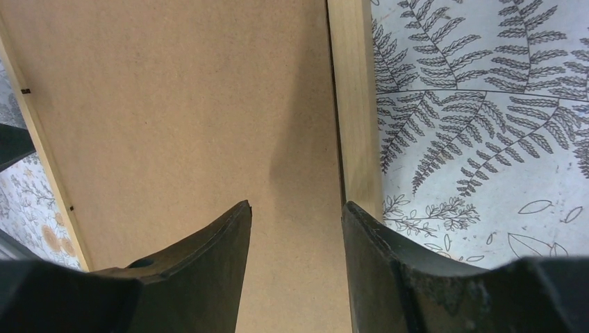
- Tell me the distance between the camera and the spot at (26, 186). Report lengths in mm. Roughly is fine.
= 373
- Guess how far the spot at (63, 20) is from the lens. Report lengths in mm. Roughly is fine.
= 227
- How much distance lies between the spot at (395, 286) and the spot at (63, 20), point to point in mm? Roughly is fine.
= 293
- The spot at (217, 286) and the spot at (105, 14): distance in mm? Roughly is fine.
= 214
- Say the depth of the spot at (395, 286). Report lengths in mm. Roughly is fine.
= 67
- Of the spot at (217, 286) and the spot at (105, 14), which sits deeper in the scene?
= spot at (105, 14)
